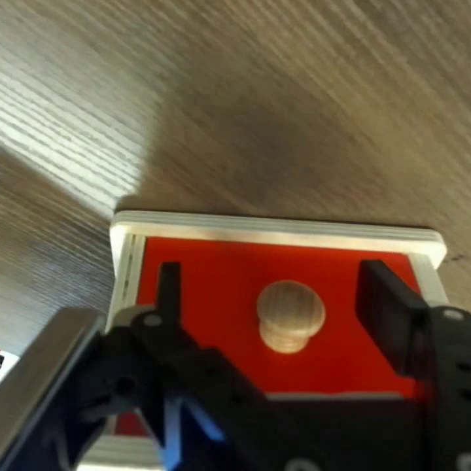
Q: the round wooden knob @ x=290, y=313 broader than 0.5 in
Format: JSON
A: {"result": true}
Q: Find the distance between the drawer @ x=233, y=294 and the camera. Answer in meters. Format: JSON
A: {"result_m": 0.200}
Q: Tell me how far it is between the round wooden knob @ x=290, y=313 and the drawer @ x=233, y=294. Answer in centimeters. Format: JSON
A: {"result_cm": 3.1}
